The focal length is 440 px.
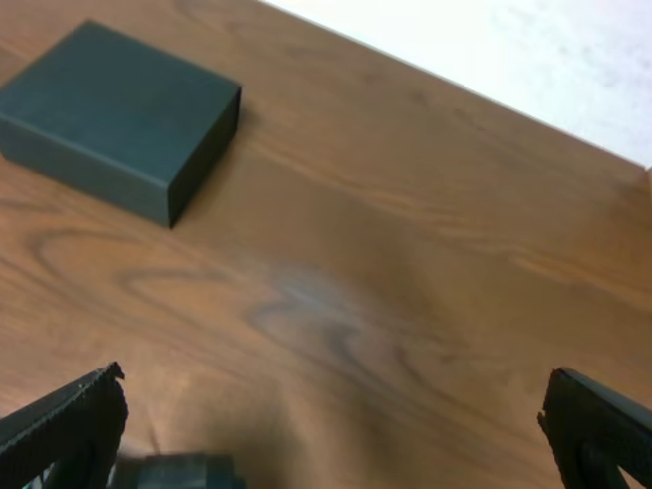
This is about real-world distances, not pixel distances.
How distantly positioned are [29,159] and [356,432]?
17.38 inches

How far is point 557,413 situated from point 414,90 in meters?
0.73

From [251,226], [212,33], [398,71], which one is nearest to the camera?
[251,226]

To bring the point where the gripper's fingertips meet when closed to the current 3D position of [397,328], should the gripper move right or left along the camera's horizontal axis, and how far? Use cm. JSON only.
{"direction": "right", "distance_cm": 8.1}

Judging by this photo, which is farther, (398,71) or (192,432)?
(398,71)

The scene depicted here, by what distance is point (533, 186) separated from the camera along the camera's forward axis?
698mm

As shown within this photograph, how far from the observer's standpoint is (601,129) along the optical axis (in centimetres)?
77.1

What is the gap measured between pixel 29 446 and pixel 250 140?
56.3 centimetres

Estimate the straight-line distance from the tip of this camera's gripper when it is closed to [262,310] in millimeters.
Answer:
391

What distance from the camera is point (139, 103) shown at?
1.562 ft

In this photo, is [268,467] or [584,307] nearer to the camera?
[268,467]

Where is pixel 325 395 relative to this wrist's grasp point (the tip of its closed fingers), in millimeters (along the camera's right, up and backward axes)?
(-1, -118, -350)

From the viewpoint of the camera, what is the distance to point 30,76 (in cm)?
45.8

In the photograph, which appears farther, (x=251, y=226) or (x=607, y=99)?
(x=607, y=99)

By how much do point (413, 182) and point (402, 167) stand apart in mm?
29

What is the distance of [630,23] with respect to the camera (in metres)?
0.63

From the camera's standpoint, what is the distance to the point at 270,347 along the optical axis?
1.503ft

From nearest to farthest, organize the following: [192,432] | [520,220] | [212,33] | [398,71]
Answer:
[192,432] < [520,220] < [212,33] < [398,71]

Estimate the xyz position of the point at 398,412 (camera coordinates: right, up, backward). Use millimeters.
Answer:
(75, -174, -455)

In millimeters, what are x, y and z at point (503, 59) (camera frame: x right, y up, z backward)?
(295, 308, -724)

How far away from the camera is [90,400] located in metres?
0.08

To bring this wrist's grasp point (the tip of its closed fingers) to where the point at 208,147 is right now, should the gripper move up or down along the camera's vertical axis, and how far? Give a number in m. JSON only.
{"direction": "up", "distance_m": 0.145}

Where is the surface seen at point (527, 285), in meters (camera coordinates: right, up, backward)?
(0.271, -0.056, -0.589)

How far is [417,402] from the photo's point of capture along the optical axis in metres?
0.47

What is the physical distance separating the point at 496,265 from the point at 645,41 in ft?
1.36

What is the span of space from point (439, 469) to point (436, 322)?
160 mm

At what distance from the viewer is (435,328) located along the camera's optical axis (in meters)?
0.52
